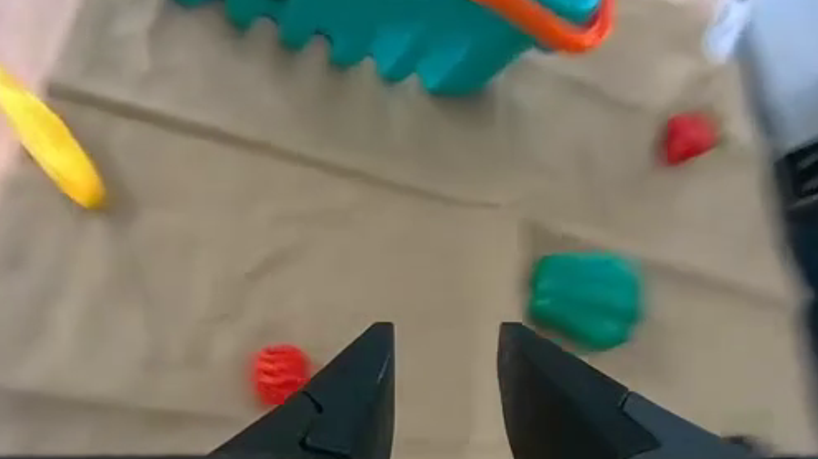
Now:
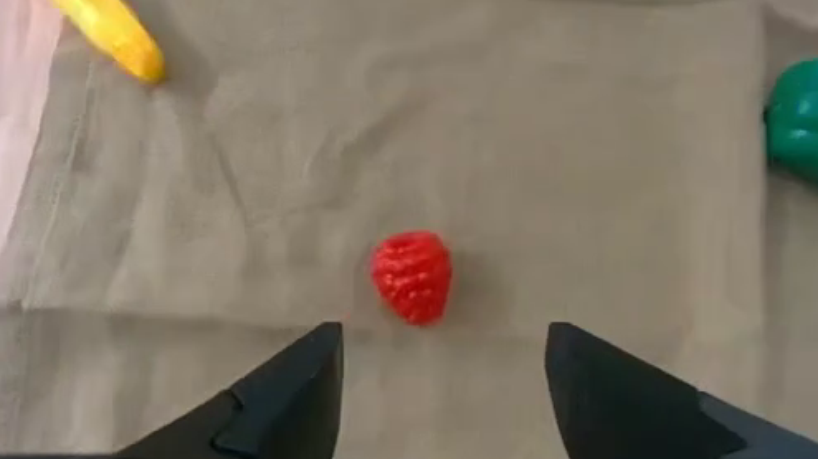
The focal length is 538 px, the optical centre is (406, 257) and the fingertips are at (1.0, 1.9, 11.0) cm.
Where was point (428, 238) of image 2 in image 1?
[295, 350]
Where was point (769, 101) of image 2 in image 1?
[532, 277]
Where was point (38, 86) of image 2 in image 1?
out of view
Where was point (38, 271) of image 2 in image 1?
out of view
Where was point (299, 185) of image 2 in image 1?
[200, 302]
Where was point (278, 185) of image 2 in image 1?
[183, 301]
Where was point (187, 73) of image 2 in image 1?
[118, 205]
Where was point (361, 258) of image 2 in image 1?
[242, 361]
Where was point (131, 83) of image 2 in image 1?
[68, 206]
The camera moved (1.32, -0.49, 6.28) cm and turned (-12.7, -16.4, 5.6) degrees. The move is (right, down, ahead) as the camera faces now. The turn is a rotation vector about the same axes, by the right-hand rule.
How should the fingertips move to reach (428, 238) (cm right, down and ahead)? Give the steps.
Match in image 1: (295, 350)
Lens distortion: small
With the camera's turn undone = (295, 350) rotated by (12.7, 16.4, -5.6) degrees = (455, 231)
Shift in x = 455 - 428 = 27 px
Pixels from centre = 455 - 406 = 49 px
Depth = (focal length × move right - pixels from centre × move ahead) / shift = (538 × 1.32 - 49 × 6.28) / 27 = (710.16 - 307.72) / 27 = 402.44 / 27 = 14.9 cm
Right of the camera = (x - centre x) × depth / focal length = (428 - 406) × 14.9 / 538 = 0.6 cm
Down from the camera = (y - centre y) × depth / focal length = (238 - 257) × 14.9 / 538 = -0.5 cm
Offset = (right, down, depth) - fingertips = (0.6, -0.5, 14.9) - (1.0, 1.9, 11.0) = (-0.4, -2.4, 3.9) cm
Between the fingers? no
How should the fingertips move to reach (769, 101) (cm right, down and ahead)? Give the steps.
Match in image 1: (532, 277)
Lens distortion: too large to triangulate
Depth by eye ≈ 17.6 cm
Right of the camera ≈ 12.0 cm
Down from the camera ≈ -5.2 cm
Offset = (right, down, depth) - fingertips = (12.0, -5.2, 17.6) - (1.0, 1.9, 11.0) = (11.0, -7.1, 6.6) cm
Between the fingers? no
